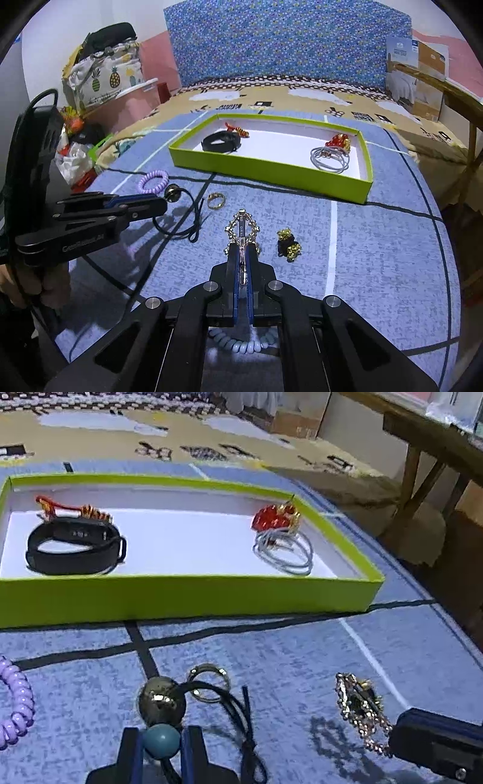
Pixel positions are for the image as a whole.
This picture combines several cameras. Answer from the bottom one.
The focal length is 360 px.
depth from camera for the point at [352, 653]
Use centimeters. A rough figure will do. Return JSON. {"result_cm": 24}
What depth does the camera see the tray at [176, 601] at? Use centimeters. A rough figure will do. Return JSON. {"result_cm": 20}
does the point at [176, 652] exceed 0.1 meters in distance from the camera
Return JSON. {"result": true}
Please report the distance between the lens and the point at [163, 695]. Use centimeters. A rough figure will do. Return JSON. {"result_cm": 13}
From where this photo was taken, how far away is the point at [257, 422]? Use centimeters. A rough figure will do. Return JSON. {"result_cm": 131}
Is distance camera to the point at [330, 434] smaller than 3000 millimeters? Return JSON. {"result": true}
